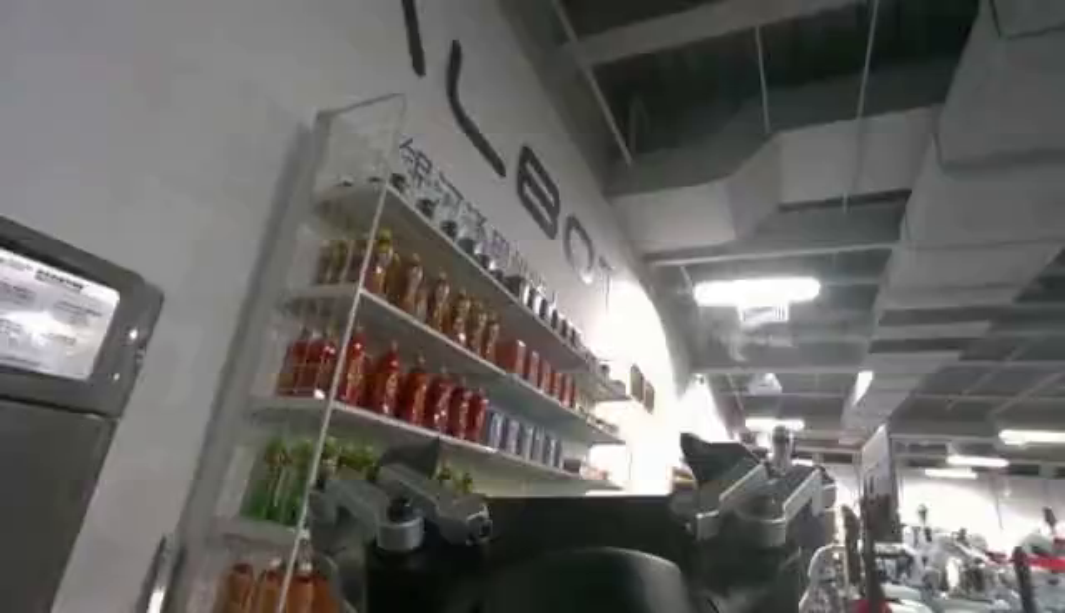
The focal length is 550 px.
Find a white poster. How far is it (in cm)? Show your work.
Location: (57, 307)
Edges: (25, 369), (61, 270)
Size in pixels = sqrt((61 - 25)^2 + (369 - 270)^2) = 105 px
Physical size: about 8.3 cm
Depth = focal length * physical size / size in pixels = 550 * 8.3 / 105 = 43.5 cm
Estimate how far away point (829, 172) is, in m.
4.771
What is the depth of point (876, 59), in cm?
405.0
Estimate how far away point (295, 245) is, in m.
1.633
